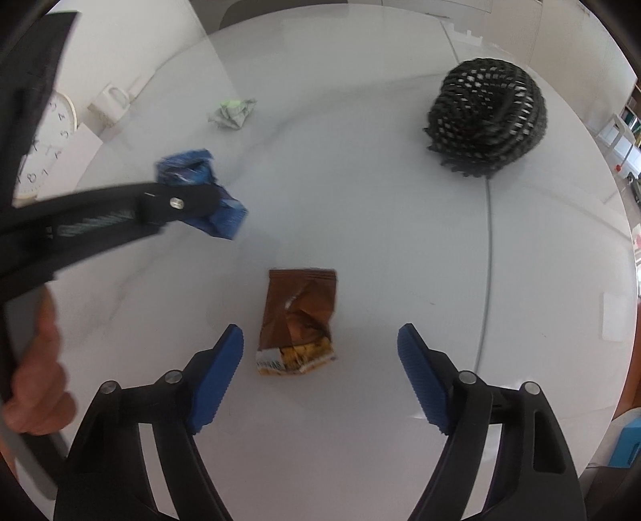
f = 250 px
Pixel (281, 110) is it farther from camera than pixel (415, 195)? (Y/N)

Y

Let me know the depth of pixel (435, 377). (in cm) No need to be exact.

7 cm

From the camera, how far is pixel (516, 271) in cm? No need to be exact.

13 cm

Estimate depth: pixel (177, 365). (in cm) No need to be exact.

15 cm

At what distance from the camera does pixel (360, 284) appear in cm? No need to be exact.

14 cm

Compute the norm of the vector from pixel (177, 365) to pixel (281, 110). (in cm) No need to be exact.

25 cm

